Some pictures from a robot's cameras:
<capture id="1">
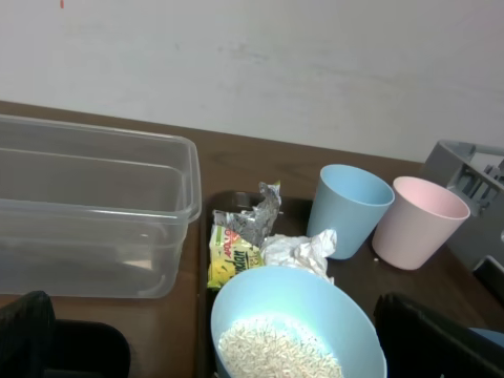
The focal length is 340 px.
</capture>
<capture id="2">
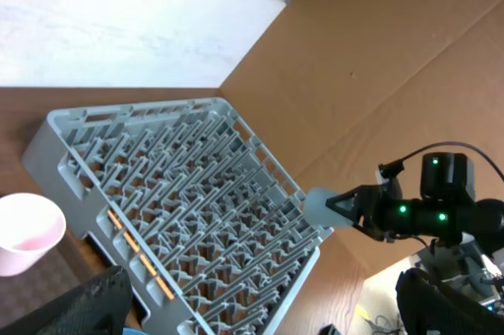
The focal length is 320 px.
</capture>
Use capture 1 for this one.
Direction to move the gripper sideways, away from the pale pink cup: left.
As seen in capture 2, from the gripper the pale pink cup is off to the left.
